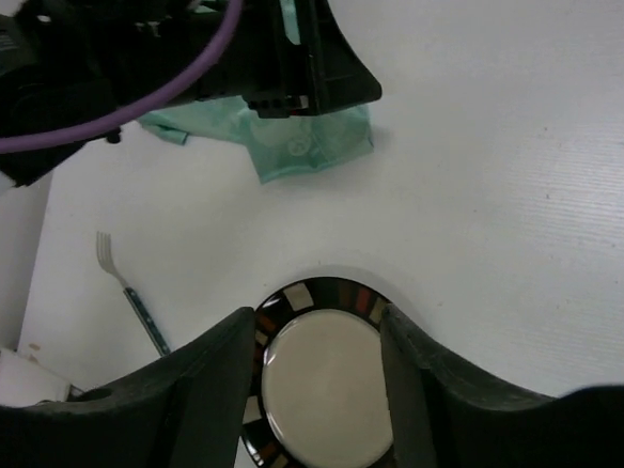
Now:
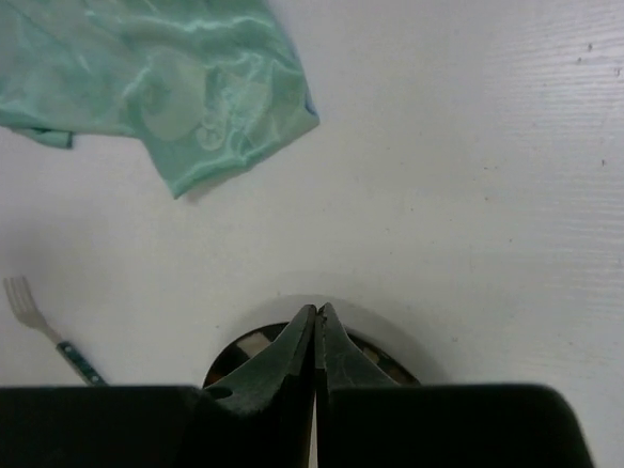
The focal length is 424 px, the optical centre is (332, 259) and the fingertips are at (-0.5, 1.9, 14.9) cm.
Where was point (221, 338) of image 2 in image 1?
[267, 289]
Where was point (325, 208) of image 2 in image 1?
[366, 206]
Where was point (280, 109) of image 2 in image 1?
[349, 138]
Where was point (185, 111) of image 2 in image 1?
[284, 129]
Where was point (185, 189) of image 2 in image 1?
[271, 179]
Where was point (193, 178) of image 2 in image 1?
[279, 173]
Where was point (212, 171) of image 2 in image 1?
[293, 170]
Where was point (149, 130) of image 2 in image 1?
[254, 138]
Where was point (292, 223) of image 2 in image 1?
[341, 213]
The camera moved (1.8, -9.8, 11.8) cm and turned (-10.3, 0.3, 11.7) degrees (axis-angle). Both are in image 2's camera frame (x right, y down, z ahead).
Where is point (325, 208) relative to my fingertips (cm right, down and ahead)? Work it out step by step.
Match in image 1: (366, 206)
Lens distortion: small
Without the rotation = (366, 206) rotated by (10.3, -0.3, -11.7) degrees = (345, 121)
Parallax in y = 121 - 208 = -87 px
Pixels from centre = 121 - 259 = -138 px
Depth = (focal length * move down - pixels from centre * move ahead) / parallax = (424 * (-9.8) - (-138) * 11.8) / (-87) = (-4155.2 - (-1628.4)) / (-87) = -2526.8 / (-87) = 29.0 cm
Right of the camera = (x - centre x) * depth / focal length = (325 - 332) * 29.0 / 424 = -0.5 cm
Down from the camera = (y - centre y) * depth / focal length = (208 - 259) * 29.0 / 424 = -3.5 cm
Offset = (right, down, depth) - fingertips = (-0.5, -3.5, 29.0) - (-0.5, 1.9, 14.9) = (0.0, -5.4, 14.1) cm
Between the fingers? no
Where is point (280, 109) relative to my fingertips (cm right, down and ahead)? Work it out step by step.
Match in image 1: (349, 138)
Lens distortion: small
Without the rotation = (349, 138) rotated by (10.3, -0.3, -11.7) degrees = (313, 50)
Parallax in y = 50 - 109 = -59 px
Pixels from centre = 50 - 259 = -209 px
Depth = (focal length * move down - pixels from centre * move ahead) / parallax = (424 * (-9.8) - (-209) * 11.8) / (-59) = (-4155.2 - (-2466.2)) / (-59) = -1689 / (-59) = 28.6 cm
Right of the camera = (x - centre x) * depth / focal length = (280 - 332) * 28.6 / 424 = -3.5 cm
Down from the camera = (y - centre y) * depth / focal length = (109 - 259) * 28.6 / 424 = -10.1 cm
Offset = (right, down, depth) - fingertips = (-3.5, -10.1, 28.6) - (-0.5, 1.9, 14.9) = (-3.0, -12.0, 13.7) cm
Between the fingers? no
